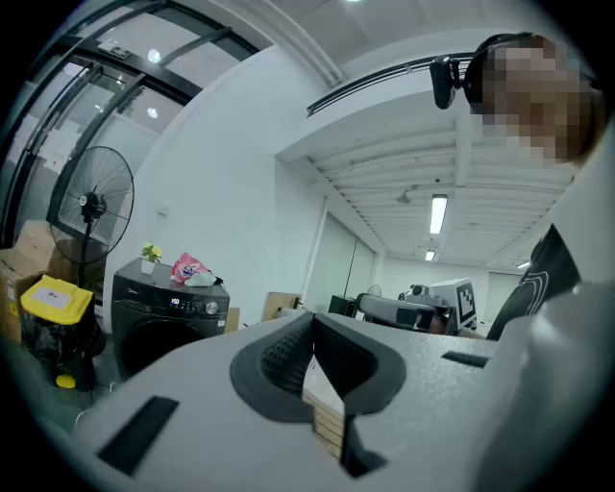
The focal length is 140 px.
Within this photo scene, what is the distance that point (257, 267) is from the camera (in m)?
1.67

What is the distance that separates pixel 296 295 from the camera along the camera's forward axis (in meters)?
2.14

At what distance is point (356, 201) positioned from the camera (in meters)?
2.83

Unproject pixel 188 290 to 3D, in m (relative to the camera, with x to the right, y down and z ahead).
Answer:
(-0.596, 0.233, 0.575)

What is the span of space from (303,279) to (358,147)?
206.2cm

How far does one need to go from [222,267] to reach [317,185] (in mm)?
1849

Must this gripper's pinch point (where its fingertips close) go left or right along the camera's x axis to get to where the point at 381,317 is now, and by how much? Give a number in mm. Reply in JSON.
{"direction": "right", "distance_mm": 74}

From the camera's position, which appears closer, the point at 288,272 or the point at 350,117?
the point at 350,117

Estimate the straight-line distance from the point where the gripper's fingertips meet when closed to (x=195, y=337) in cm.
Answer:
84.7

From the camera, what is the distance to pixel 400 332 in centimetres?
6.8

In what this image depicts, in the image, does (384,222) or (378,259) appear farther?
(378,259)

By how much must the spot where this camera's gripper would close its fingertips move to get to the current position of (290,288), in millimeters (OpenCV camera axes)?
(-289, 623, 1990)

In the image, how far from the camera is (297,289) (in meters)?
2.21

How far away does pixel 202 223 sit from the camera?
3.914 feet

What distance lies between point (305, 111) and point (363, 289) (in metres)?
5.14

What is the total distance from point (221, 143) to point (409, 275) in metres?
6.26

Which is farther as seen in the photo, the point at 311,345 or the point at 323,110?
the point at 323,110

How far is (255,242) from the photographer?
1.63 meters

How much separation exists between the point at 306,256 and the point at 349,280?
6.689ft

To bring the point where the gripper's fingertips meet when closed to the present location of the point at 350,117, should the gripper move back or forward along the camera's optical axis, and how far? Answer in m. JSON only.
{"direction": "forward", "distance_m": 0.901}

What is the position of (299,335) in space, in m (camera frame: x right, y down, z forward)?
(-0.007, 0.061, 0.086)

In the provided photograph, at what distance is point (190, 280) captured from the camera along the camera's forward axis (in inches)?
25.66

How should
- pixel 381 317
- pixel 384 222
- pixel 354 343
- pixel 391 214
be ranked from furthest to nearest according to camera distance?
pixel 384 222
pixel 391 214
pixel 381 317
pixel 354 343

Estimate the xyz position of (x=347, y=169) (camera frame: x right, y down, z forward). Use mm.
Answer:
(561, -1101, 1976)

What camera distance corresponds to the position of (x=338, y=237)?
3225mm

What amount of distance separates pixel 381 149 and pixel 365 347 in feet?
6.72

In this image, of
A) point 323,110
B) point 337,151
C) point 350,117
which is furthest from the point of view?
point 337,151
